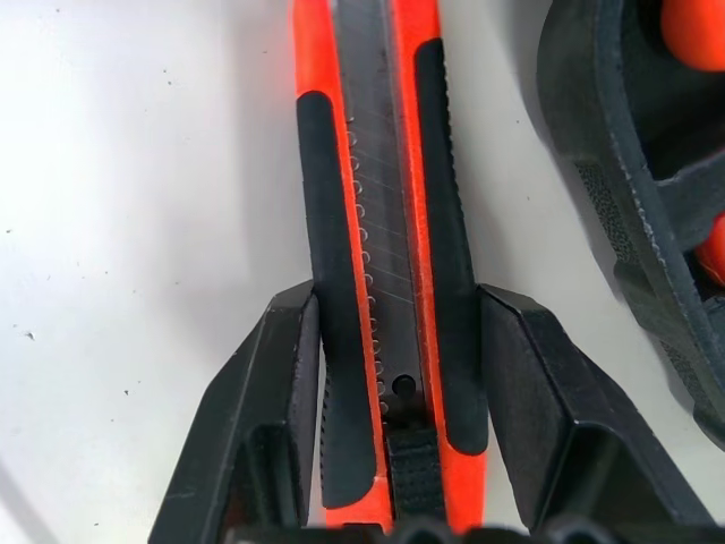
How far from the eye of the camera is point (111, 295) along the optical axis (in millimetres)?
97

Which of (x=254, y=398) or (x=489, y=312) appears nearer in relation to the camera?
(x=254, y=398)

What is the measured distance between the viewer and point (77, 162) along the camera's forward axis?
3.64 inches

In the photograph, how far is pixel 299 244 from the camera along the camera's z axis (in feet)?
0.309

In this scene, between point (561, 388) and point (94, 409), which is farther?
point (94, 409)

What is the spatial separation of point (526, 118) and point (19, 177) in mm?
108

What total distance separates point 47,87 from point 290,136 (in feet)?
0.167

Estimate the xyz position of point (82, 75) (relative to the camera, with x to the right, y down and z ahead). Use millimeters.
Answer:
(-57, -41, 90)

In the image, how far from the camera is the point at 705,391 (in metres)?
0.088

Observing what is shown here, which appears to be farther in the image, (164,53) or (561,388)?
(164,53)

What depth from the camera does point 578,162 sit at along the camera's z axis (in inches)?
3.25

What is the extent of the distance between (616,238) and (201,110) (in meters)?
0.086

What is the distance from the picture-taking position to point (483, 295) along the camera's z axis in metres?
0.093

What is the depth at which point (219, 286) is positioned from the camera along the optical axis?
0.097 metres

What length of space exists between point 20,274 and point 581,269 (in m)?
0.125

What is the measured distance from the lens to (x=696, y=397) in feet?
0.317

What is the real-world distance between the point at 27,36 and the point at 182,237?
49mm

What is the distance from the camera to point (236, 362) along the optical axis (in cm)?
7.1

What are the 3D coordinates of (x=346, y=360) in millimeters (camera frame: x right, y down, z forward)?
(-3, 18, 90)

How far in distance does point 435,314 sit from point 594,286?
4.2 centimetres

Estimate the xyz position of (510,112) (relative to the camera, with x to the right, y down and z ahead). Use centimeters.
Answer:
(3.1, -3.4, 9.5)
